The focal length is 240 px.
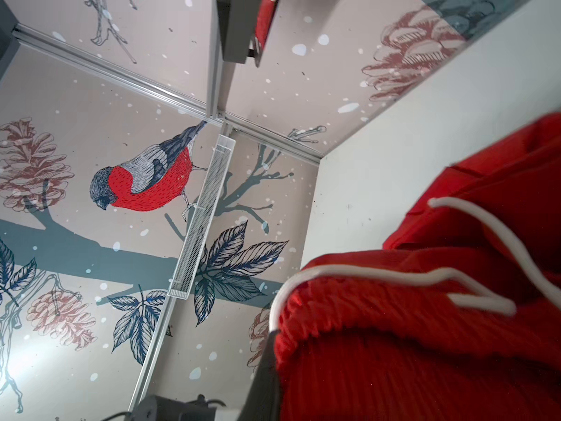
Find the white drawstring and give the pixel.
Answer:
(464,279)

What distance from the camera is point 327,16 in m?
0.453

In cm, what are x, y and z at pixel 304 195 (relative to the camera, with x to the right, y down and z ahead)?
(9.5, -5.5, 90.1)

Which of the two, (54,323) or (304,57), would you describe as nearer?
(304,57)

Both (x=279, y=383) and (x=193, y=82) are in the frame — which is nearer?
(x=279, y=383)

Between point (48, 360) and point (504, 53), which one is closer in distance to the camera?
point (504, 53)

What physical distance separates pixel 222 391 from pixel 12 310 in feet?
1.874

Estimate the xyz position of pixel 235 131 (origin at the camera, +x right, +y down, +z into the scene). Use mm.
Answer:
(-160, -263, 845)

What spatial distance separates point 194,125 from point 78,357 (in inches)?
27.07

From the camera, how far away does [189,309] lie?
0.729m

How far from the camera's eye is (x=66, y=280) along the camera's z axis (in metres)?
0.651

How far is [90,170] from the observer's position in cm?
70.1

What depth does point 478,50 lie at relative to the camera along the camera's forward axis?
0.362m

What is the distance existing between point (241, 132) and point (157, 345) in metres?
0.665

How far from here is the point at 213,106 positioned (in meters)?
0.744

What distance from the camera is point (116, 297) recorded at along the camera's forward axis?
26.72 inches

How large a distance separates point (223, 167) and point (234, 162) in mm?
100

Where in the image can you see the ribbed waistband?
(390, 346)

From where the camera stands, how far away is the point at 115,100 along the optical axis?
2.439 feet
